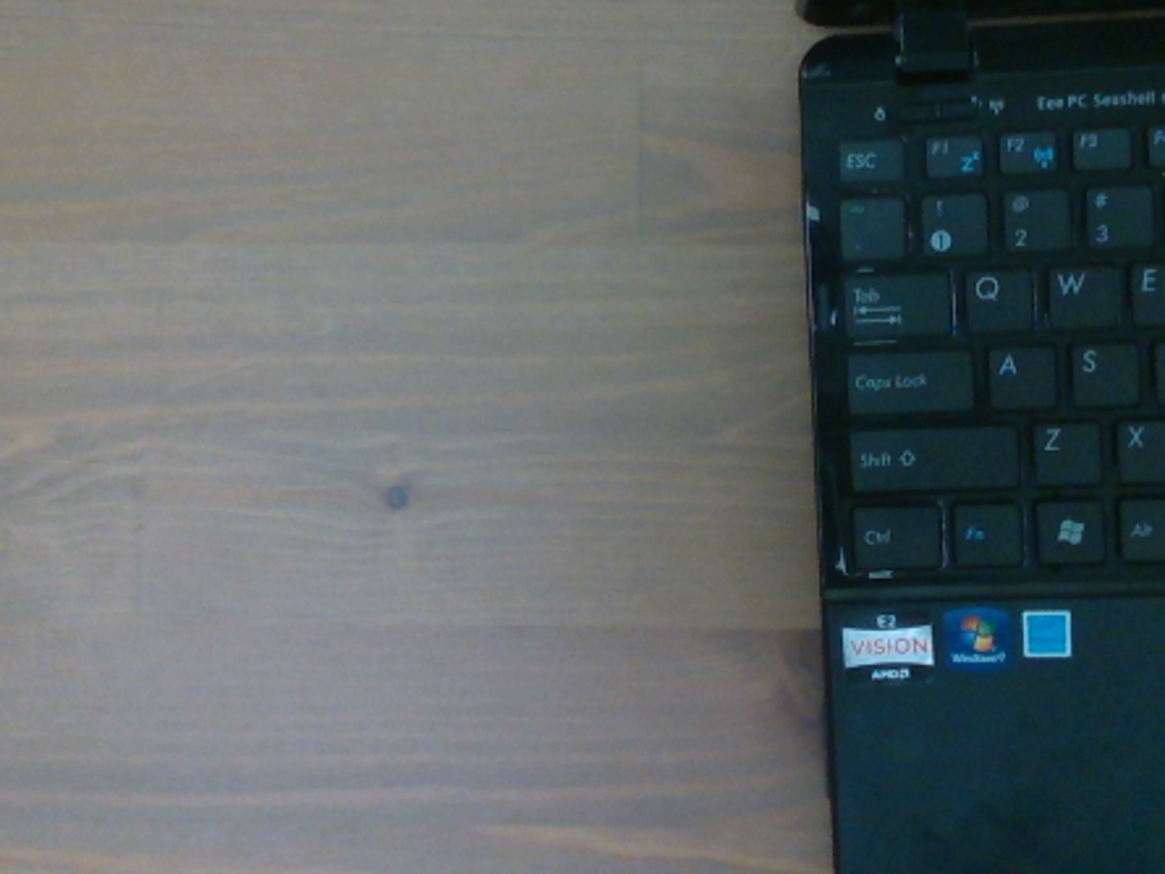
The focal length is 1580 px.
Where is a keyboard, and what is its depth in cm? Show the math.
Position in the image: (1119, 302)
Endpoints: (1113, 73), (1116, 573)
Size in pixels = sqrt((1116 - 1113)**2 + (573 - 73)**2) = 500 px
True size ~ 10.9 cm
Distance from the camera = focal length * true size / size in pixels = 1580 * 10.9 / 500 = 34.4 cm
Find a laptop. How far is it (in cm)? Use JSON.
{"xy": [1113, 150], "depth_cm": 35.1}
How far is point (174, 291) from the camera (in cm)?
38.3
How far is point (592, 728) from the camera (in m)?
0.373
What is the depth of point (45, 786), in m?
0.378
